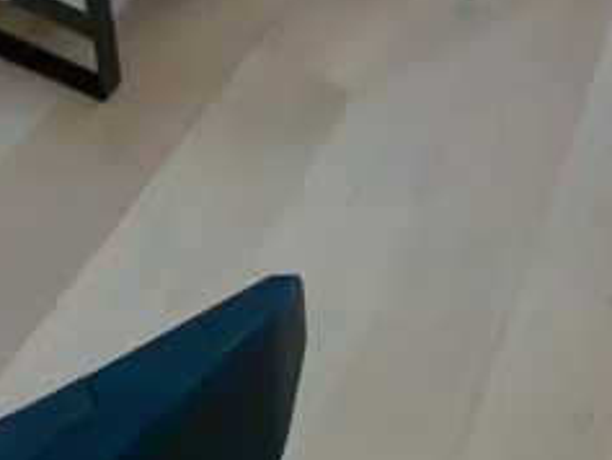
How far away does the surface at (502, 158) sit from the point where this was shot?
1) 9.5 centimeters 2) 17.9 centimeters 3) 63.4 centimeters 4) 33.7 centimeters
4)
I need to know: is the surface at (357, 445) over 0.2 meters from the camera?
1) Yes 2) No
1)
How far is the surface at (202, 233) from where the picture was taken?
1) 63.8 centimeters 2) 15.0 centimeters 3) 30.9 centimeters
3)
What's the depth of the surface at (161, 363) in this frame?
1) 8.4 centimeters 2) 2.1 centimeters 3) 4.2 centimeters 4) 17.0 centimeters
1)
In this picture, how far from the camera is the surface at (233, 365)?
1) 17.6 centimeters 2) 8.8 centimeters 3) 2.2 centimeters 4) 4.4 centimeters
2)
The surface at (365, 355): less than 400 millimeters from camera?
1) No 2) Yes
2)
